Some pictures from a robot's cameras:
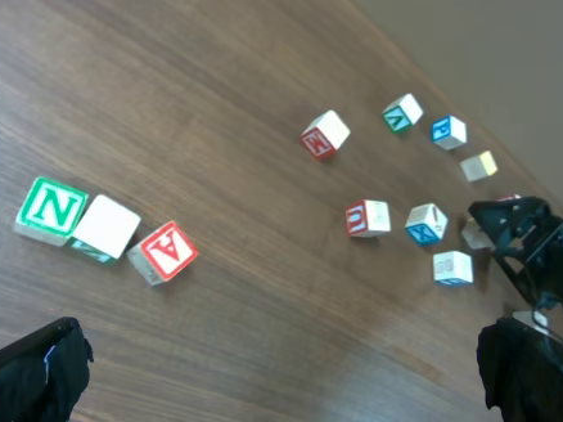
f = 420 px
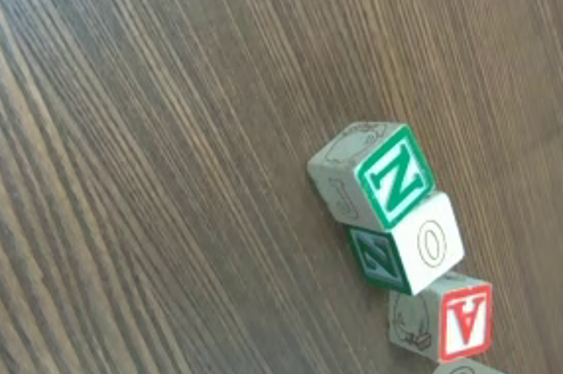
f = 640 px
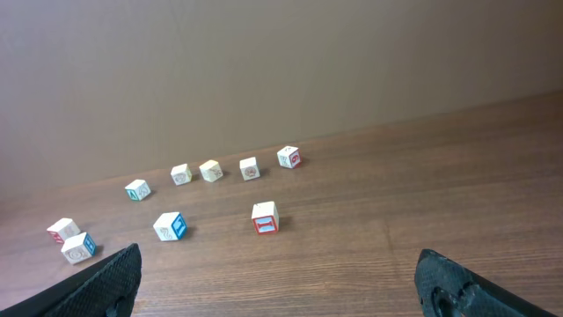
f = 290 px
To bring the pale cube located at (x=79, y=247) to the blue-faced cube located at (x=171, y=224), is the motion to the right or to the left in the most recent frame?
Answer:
Right.
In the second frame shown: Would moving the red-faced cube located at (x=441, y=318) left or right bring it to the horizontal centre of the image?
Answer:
Left.
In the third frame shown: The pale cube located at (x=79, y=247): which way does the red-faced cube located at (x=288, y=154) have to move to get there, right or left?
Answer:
Left.
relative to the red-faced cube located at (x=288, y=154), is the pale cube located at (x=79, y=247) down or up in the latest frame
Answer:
Down.
